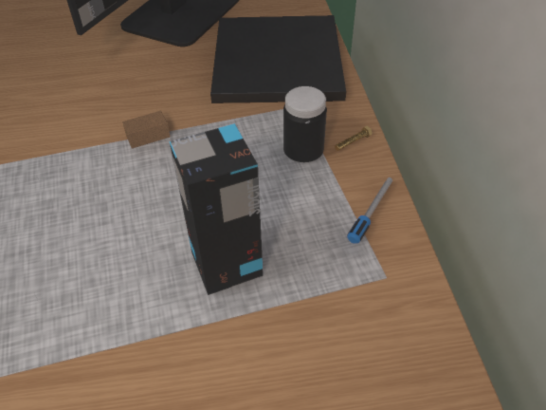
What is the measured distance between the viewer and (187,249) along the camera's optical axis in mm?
712

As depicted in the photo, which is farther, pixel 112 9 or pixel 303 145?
pixel 112 9

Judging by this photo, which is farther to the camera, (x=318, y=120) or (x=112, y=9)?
(x=112, y=9)

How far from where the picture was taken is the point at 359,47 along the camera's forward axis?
1385 mm

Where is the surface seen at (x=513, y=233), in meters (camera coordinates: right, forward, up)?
(0.328, 0.756, -0.039)

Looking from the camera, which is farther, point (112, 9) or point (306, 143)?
point (112, 9)

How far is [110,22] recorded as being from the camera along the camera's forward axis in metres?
1.094

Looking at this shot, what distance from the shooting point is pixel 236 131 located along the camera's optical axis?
56.8 centimetres

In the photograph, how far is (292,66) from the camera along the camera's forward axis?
0.945 meters

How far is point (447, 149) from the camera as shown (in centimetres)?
93.3

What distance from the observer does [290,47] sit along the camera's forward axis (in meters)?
0.985

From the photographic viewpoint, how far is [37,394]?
1.926 feet

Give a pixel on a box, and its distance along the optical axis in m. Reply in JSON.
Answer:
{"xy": [220, 206], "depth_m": 0.559}

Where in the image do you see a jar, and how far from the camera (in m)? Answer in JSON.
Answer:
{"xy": [304, 123], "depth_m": 0.752}

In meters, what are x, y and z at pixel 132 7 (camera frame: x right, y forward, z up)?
(-0.296, 1.134, 0.415)

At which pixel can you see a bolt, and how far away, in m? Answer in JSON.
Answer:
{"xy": [354, 138], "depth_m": 0.835}

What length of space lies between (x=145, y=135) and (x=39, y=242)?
8.80 inches

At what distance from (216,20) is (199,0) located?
0.277ft

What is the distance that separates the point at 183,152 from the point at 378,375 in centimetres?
31.6

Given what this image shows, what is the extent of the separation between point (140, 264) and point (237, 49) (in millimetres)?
469
